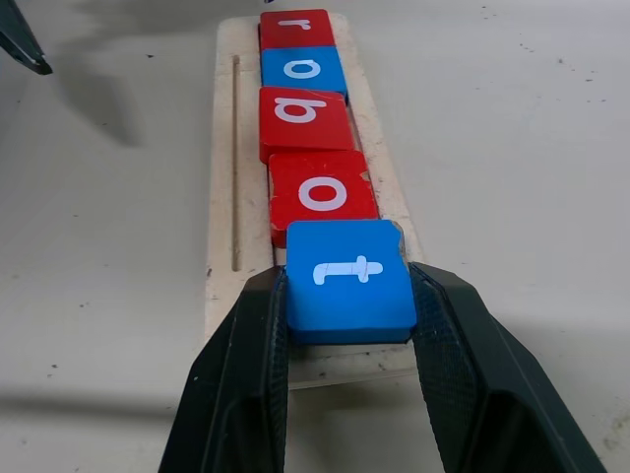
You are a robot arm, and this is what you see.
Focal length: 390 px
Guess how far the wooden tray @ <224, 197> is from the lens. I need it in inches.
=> 4.8
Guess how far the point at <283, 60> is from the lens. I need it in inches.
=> 6.1
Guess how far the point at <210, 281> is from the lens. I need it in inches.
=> 4.2
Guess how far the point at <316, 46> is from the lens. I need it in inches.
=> 6.3
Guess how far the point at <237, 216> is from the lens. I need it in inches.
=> 4.7
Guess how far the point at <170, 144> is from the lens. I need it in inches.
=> 5.6
